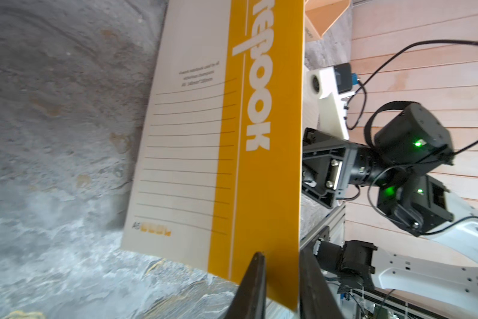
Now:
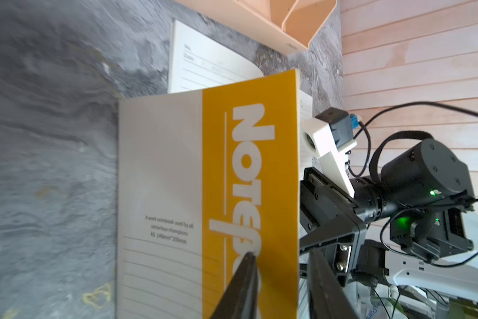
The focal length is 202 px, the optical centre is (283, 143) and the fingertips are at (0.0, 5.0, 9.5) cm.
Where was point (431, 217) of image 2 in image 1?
[416, 179]
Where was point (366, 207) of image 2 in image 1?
[357, 164]
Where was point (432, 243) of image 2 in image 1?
[415, 210]
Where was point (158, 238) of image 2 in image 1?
[188, 86]
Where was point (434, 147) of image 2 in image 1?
[422, 110]
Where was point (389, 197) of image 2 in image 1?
[380, 159]
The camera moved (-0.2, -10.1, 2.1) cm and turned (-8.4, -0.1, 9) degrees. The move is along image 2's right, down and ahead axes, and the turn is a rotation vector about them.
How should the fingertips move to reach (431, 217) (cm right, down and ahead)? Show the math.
Same point in image 1: (416, 179)
Lens distortion: small
Corrected for the turn = (416, 179) rotated by (8.4, 0.1, -9) degrees = (417, 128)
Shift in y = 128 - 217 = -89 px
Pixels from centre = 128 - 143 = -15 px
Depth = (focal length · move down - pixels from centre · move ahead) / shift = (202 · (-10.1) - (-15) · 2.1) / (-89) = (-2040.2 - (-31.5)) / (-89) = -2008.7 / (-89) = 22.6 cm
Right of the camera ≈ 16.7 cm
Down from the camera ≈ 7.7 cm
Offset = (right, down, depth) - fingertips = (16.7, 7.7, 22.6) - (0.0, 5.0, 9.5) = (16.7, 2.7, 13.1) cm
Is that point where the fingertips would close? no
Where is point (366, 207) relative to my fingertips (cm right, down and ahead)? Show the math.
Same point in image 1: (357, 164)
Lens distortion: small
Corrected for the turn = (357, 164) rotated by (8.4, 0.1, -9) degrees = (357, 123)
Shift in y = 123 - 207 = -84 px
Pixels from centre = 123 - 143 = -20 px
Depth = (focal length · move down - pixels from centre · move ahead) / shift = (202 · (-10.1) - (-20) · 2.1) / (-84) = (-2040.2 - (-42)) / (-84) = -1998.2 / (-84) = 23.8 cm
Right of the camera ≈ 9.8 cm
Down from the camera ≈ 7.1 cm
Offset = (right, down, depth) - fingertips = (9.8, 7.1, 23.8) - (0.0, 5.0, 9.5) = (9.8, 2.1, 14.3) cm
Is that point where the fingertips would close? no
